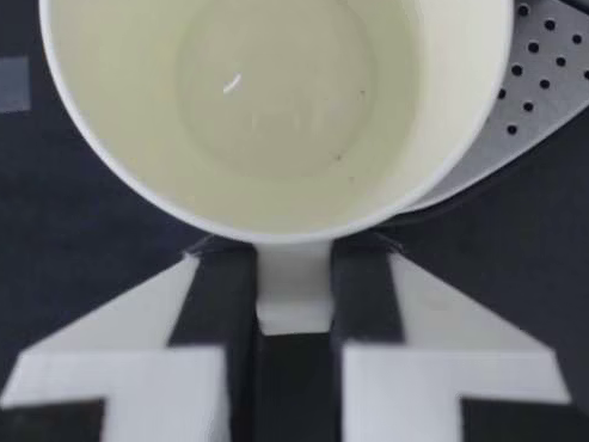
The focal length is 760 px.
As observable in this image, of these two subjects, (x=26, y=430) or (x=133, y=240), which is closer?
(x=26, y=430)

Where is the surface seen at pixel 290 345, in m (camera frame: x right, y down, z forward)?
(-0.001, 0.042, 0.253)

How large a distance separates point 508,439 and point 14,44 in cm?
23.9

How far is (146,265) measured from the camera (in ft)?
0.828

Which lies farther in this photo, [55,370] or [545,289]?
[545,289]

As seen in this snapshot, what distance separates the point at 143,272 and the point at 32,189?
1.83 inches

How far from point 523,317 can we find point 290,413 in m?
0.085

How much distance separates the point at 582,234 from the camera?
0.849 feet

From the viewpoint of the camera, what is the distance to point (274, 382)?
251 millimetres

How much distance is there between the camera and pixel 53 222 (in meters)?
0.252

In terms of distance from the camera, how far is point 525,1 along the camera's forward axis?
0.231 m

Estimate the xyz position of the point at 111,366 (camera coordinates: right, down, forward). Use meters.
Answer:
(-0.017, 0.013, 0.068)

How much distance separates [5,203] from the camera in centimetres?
25.2

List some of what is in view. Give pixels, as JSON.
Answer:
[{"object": "cup", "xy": [272, 79]}]

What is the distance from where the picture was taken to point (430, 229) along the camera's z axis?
10.13 inches

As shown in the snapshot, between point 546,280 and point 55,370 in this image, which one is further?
point 546,280

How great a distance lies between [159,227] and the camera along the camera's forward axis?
254 mm
